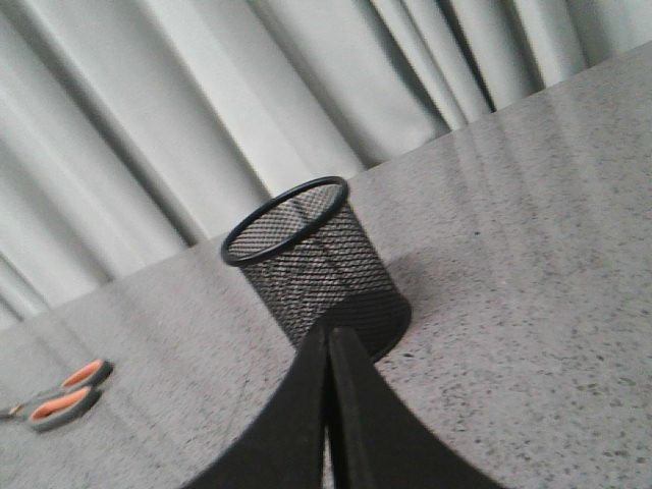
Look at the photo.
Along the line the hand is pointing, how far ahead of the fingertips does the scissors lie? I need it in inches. 11.4
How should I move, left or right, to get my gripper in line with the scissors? left
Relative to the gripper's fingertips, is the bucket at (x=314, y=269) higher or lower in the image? higher
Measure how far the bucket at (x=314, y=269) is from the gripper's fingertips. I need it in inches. 6.1
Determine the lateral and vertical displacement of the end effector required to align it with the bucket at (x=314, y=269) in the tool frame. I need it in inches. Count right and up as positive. (-0.3, -1.7)
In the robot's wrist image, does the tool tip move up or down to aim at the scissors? down
